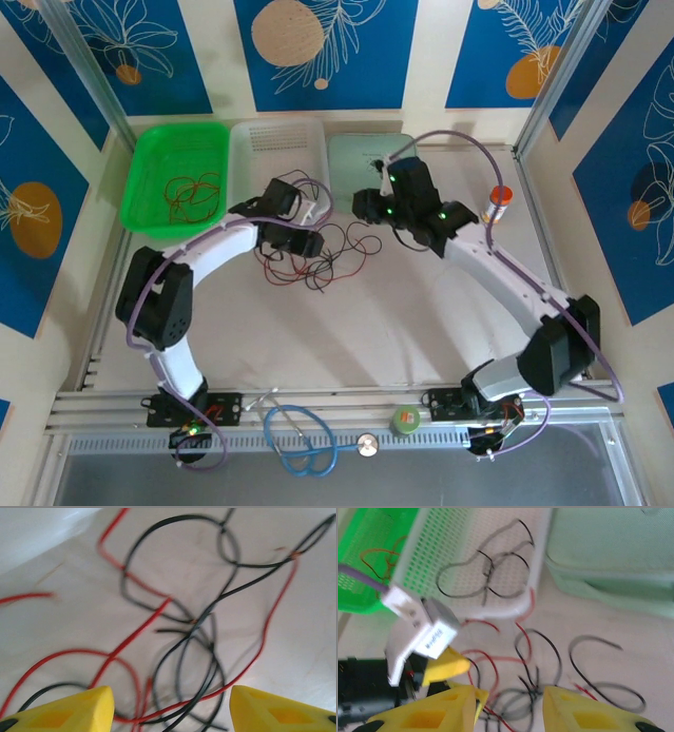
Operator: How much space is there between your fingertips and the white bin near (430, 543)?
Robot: 418 mm from the fingertips.
